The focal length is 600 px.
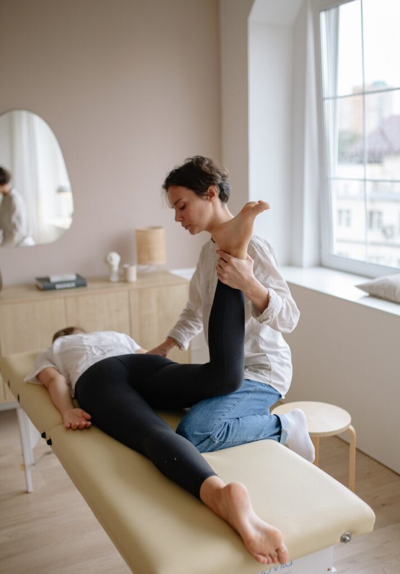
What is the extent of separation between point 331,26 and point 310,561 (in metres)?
2.73

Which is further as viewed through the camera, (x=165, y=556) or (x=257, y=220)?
(x=257, y=220)

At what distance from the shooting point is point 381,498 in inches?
92.4

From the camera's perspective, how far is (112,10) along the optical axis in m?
3.28

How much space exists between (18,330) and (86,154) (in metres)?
1.07

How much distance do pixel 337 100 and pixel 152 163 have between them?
3.63 feet

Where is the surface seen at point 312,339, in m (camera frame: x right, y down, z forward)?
(0.57, 0.26, 3.02)

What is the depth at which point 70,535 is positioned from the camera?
7.18 ft

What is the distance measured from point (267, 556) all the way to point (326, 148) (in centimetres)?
257

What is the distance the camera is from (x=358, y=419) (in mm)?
2734

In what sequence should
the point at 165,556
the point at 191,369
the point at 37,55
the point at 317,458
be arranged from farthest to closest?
1. the point at 37,55
2. the point at 317,458
3. the point at 191,369
4. the point at 165,556

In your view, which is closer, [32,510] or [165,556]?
[165,556]

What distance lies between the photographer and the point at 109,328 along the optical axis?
3176 mm

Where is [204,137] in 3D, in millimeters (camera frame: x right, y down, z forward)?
(27, -913, 3654)

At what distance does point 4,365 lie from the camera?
2.42m

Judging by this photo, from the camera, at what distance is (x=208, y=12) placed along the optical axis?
350cm

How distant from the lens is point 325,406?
2.33m

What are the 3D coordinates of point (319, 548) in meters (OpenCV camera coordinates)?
(0.26, 0.58, 1.32)

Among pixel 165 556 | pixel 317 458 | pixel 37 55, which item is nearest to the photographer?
pixel 165 556

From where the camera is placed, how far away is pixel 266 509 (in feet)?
4.47

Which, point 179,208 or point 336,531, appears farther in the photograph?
point 179,208

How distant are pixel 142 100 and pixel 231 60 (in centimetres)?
56

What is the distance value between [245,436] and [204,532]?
467 mm
